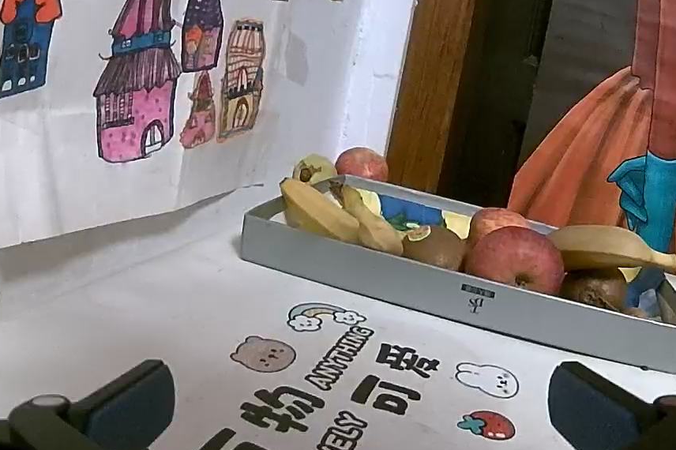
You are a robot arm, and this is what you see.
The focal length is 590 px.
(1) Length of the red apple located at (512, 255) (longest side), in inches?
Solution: 2.6 inches
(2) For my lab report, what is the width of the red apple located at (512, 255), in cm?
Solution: 4.2 centimeters
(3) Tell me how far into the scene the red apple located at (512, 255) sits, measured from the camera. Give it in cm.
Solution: 39.7 centimeters
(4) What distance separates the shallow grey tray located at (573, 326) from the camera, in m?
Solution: 0.382 meters
